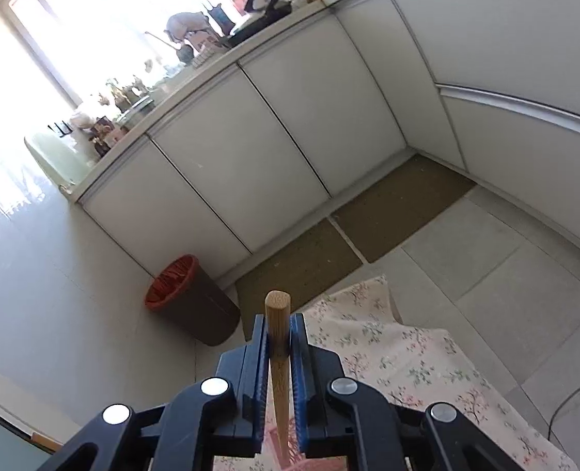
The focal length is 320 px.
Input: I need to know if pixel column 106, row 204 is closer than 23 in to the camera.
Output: No
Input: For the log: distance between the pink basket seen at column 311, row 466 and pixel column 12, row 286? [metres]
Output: Close to 0.800 m.
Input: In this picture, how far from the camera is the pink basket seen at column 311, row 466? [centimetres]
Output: It's 33.5 cm away.
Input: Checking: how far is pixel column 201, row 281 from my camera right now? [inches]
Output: Close to 42.5 in.
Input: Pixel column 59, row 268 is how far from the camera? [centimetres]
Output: Roughly 79.0 cm from the viewpoint.
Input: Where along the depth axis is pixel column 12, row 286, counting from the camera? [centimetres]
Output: It's about 57.5 cm away.
